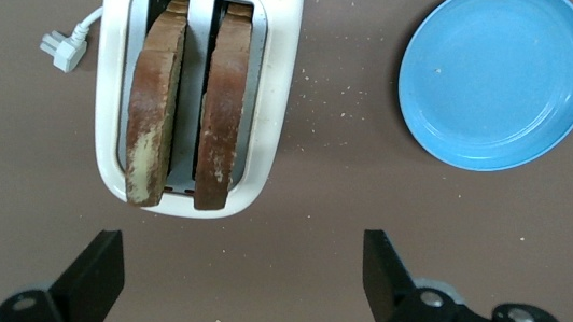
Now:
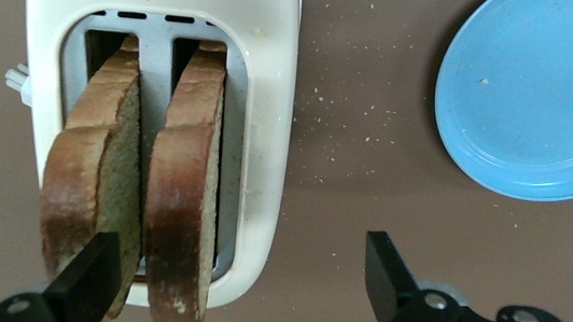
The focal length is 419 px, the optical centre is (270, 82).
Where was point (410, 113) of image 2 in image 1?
[379, 95]
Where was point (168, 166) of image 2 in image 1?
[222, 69]
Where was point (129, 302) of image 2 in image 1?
[159, 208]
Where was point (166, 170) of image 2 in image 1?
[221, 72]
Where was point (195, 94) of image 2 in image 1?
[234, 33]
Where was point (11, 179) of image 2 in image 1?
[29, 135]
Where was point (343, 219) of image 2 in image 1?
[318, 184]
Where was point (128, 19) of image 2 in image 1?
out of view
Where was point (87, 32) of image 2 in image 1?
out of view
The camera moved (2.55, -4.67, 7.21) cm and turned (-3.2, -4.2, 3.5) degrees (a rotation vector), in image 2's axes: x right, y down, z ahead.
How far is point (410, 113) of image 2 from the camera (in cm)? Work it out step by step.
In image 1: (379, 95)
Lens distortion: small
With the camera's turn undone = (379, 95) rotated by (3.2, 4.2, -3.5) degrees = (412, 64)
Disparity in y = 64 - 113 = -49 px
Pixels from centre = 64 - 82 = -18 px
Depth = (focal length * move down - pixels from centre * move ahead) / disparity = (419 * (-4.67) - (-18) * 7.21) / (-49) = (-1956.73 - (-129.78)) / (-49) = -1826.95 / (-49) = 37.3 cm
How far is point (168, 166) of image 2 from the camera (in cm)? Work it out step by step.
In image 1: (222, 69)
Lens distortion: small
With the camera's turn undone = (222, 69) rotated by (3.2, 4.2, -3.5) degrees = (251, 48)
Disparity in y = 48 - 166 = -118 px
Pixels from centre = 48 - 82 = -34 px
Depth = (focal length * move down - pixels from centre * move ahead) / disparity = (419 * (-4.67) - (-34) * 7.21) / (-118) = (-1956.73 - (-245.14)) / (-118) = -1711.59 / (-118) = 14.5 cm
